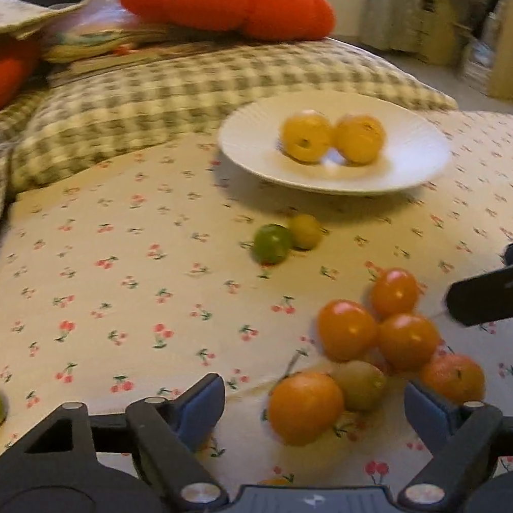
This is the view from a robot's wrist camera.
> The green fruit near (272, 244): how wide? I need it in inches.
1.1 in
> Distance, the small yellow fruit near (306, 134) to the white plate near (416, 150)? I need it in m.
0.107 m
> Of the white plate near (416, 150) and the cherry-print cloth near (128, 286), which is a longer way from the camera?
the white plate
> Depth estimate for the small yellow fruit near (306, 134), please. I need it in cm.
32.4 cm
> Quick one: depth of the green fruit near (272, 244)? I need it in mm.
261 mm
